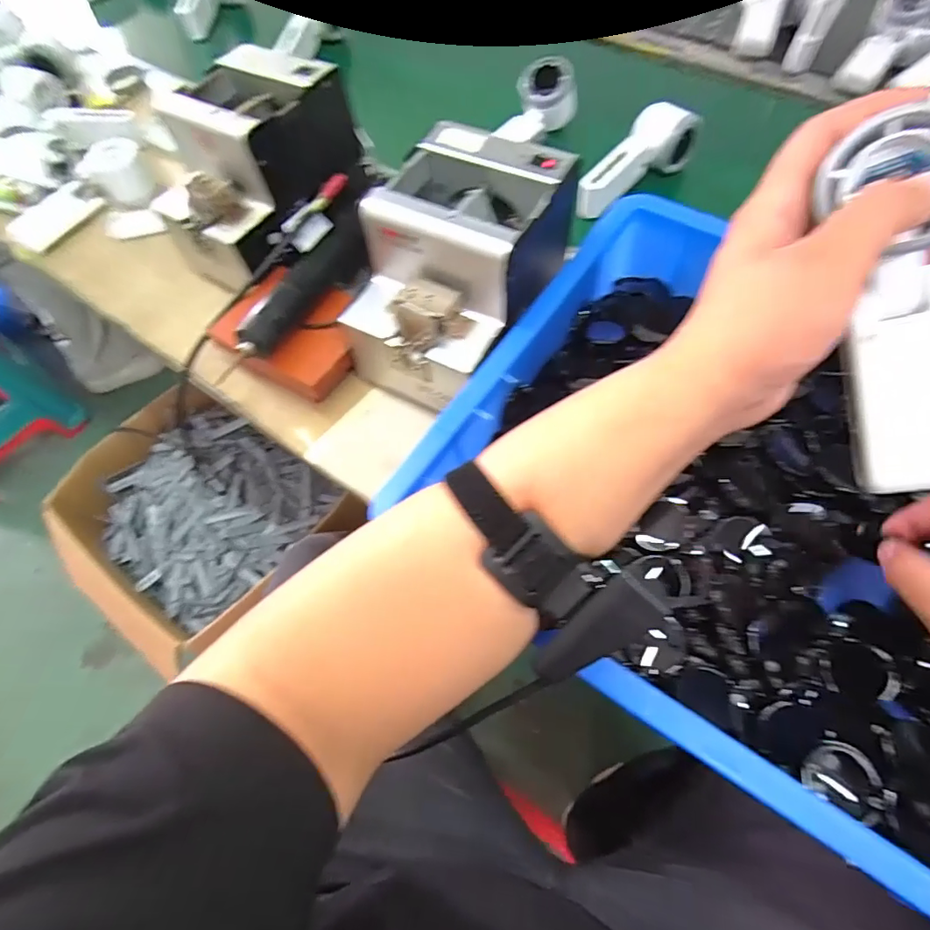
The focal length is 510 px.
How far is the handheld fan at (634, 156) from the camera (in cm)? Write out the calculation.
Edge pixels: (686, 109), (585, 220)
Physical span ≈ 16.7 cm
Span in pixels = √((686 − 585)² + (220 − 109)²) = 150 px
Distance from the camera = focal length × physical span ÷ span in pixels = 510 × 16.7 ÷ 150 = 56.8 cm
